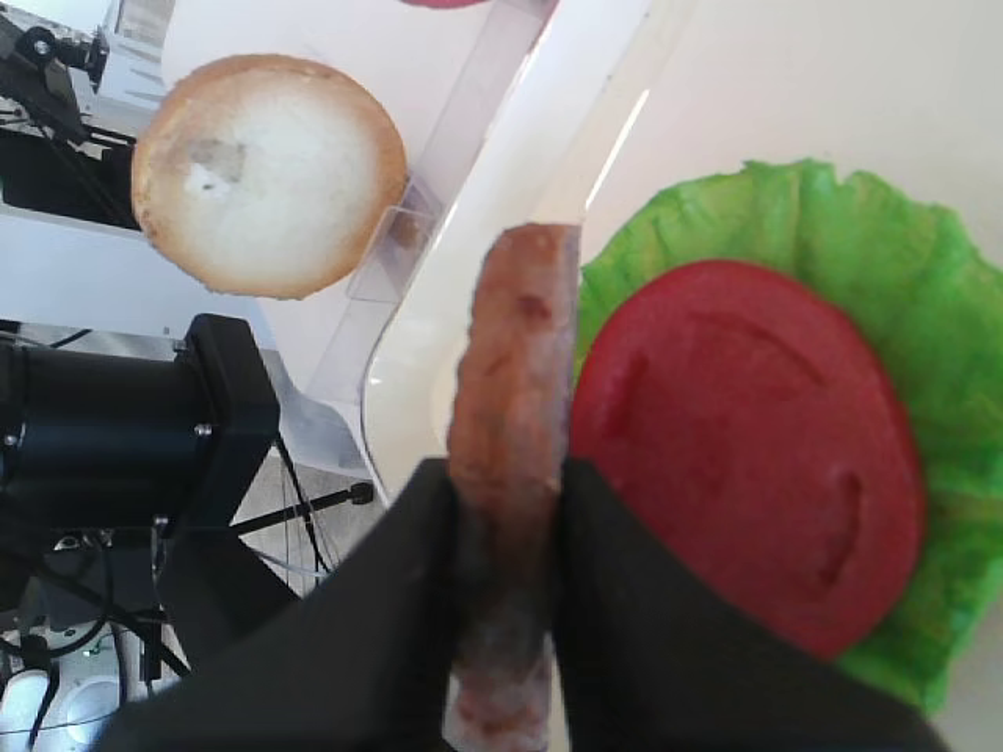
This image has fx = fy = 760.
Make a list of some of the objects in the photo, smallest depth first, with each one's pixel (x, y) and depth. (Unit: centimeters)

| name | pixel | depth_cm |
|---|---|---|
| green lettuce leaf | [906, 271] | 14.2 |
| red tomato slice | [751, 426] | 15.2 |
| white tray | [906, 93] | 16.9 |
| clear plastic holder | [376, 289] | 30.8 |
| white tray | [442, 77] | 31.3 |

